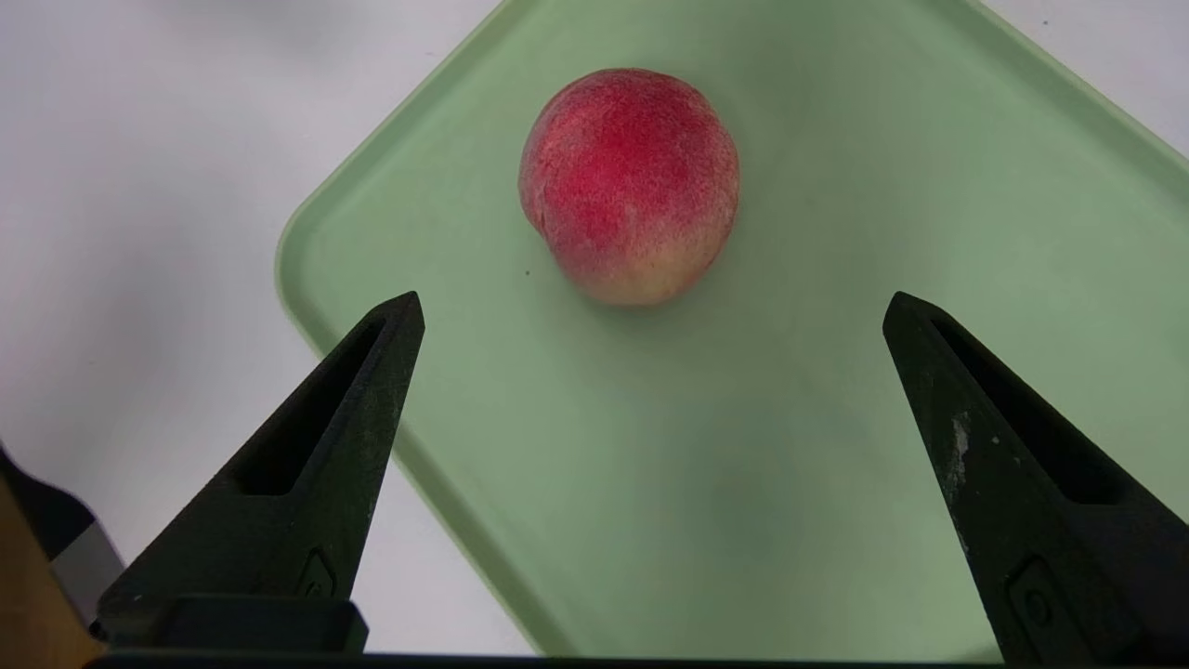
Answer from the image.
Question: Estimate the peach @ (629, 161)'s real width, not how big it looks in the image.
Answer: ~64 mm

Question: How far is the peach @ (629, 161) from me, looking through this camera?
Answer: ~167 mm

